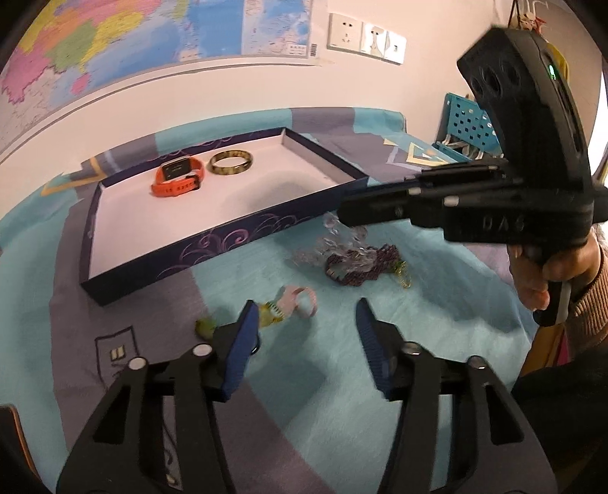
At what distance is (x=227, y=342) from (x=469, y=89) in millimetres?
1230

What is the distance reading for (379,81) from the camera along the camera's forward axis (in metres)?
0.468

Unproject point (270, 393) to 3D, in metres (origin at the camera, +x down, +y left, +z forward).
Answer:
(0.088, 0.021, 0.118)

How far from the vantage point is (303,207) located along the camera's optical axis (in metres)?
0.212

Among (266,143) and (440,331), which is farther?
(266,143)

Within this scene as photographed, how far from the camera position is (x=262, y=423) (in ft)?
0.339

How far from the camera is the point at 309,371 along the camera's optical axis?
13.0 cm

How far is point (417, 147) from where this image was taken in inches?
17.43

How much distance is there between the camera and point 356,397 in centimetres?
11.9

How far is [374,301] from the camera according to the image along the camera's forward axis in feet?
0.558

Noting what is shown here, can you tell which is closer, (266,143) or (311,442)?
(311,442)

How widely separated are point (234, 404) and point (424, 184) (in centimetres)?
17.8

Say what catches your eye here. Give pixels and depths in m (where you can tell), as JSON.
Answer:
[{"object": "gold chain", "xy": [402, 275]}, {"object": "yellow-green trinket", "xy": [272, 313], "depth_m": 0.148}, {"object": "teal bedspread", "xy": [436, 304], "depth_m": 0.170}]

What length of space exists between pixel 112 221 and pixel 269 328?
0.730 feet

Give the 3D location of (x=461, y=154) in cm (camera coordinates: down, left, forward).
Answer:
(-34.8, -59.4, 70.0)

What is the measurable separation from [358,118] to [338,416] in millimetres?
563

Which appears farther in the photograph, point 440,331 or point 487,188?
point 440,331

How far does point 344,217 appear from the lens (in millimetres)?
141
